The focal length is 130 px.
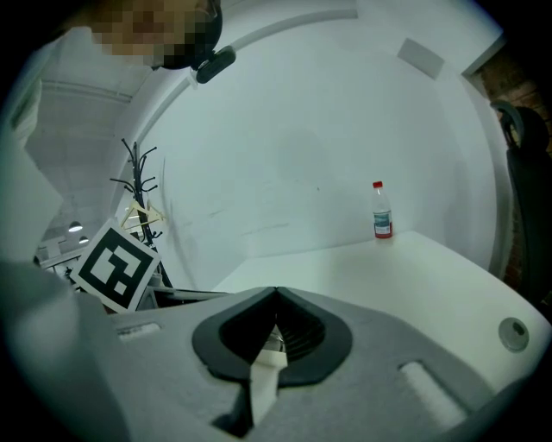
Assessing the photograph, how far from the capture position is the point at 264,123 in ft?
1.755

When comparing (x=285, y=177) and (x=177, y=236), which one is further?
(x=177, y=236)

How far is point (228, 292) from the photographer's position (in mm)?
412

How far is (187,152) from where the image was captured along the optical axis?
72.6 centimetres

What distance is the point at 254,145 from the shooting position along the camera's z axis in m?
0.569

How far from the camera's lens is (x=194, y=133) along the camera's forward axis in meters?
0.684

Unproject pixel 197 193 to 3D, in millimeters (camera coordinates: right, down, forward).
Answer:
(-493, -170, 740)

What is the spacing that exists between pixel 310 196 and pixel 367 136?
0.353 meters

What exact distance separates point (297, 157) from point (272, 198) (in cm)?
20.9

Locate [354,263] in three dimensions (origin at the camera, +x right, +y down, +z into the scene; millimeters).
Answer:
(250, 138, 370)

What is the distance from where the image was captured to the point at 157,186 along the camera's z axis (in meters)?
0.768

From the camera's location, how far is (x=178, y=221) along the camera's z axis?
0.866 m

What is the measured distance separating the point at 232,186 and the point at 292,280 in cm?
53.1

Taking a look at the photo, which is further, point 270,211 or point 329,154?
point 270,211

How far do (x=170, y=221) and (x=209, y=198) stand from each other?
543mm

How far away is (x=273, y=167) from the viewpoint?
560 millimetres

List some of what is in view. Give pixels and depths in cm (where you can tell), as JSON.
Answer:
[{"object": "bottle", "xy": [382, 211], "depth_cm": 35.5}, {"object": "case", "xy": [265, 369]}]

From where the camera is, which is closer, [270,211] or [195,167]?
[270,211]
